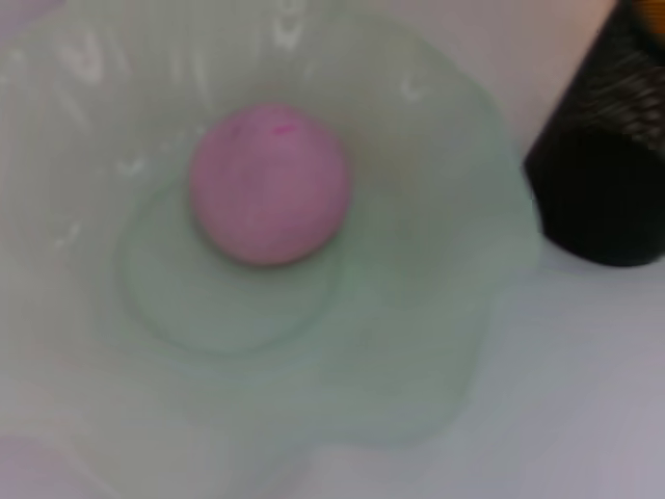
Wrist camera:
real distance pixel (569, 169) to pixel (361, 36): 104 millimetres
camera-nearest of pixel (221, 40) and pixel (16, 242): pixel (16, 242)
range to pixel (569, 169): 257 millimetres
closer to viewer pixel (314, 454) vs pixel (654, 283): pixel (314, 454)
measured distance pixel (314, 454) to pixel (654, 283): 171 millimetres
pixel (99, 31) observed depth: 260 millimetres
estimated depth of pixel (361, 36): 274 millimetres
